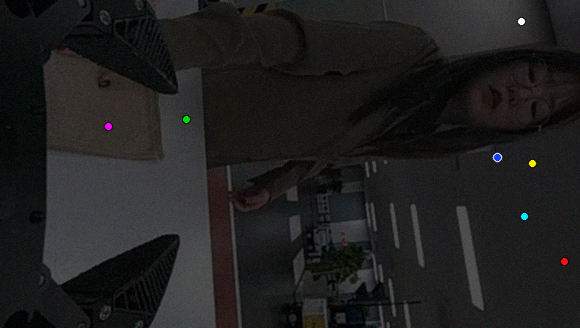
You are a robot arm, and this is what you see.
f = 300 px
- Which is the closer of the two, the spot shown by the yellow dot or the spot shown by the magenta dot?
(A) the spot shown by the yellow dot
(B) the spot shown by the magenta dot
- (B) the spot shown by the magenta dot
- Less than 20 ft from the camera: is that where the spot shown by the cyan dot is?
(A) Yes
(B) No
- (A) Yes
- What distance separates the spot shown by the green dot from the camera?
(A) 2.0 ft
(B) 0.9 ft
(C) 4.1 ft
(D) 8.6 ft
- (A) 2.0 ft
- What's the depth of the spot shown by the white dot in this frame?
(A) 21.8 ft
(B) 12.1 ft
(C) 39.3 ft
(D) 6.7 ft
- (D) 6.7 ft
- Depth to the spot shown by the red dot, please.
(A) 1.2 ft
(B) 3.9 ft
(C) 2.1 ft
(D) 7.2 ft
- (D) 7.2 ft
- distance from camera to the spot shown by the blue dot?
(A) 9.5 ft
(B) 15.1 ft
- (A) 9.5 ft
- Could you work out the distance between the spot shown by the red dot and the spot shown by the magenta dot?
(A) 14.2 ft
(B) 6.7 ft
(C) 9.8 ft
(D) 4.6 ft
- (C) 9.8 ft
